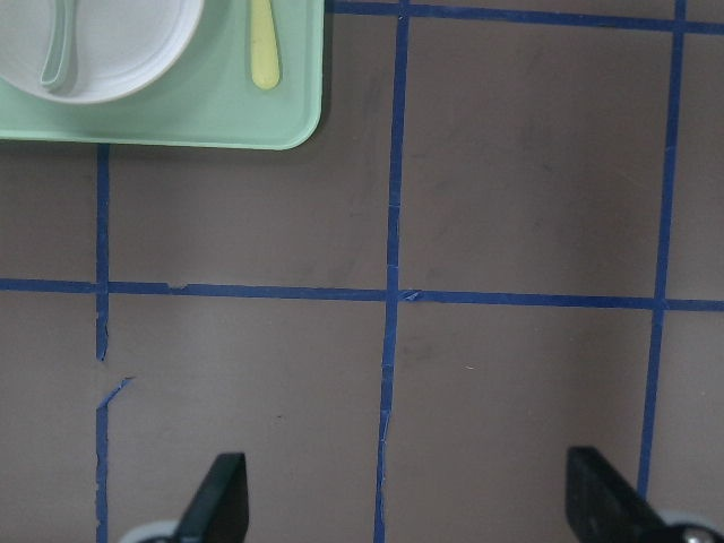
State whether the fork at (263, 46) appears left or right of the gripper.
My answer: left.

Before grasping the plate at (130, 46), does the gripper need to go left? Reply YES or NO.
YES.

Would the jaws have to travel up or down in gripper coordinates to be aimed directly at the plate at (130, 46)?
It's up.

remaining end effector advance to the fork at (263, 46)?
It's 28cm.

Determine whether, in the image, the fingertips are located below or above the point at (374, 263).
The fingertips appear below the point at (374, 263) in the image.

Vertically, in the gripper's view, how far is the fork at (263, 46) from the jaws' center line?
Offset is 21cm up.

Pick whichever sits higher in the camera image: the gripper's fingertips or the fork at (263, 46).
In the camera image, the fork at (263, 46) appears higher than the gripper's fingertips.

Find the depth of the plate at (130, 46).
About 42cm from the camera.

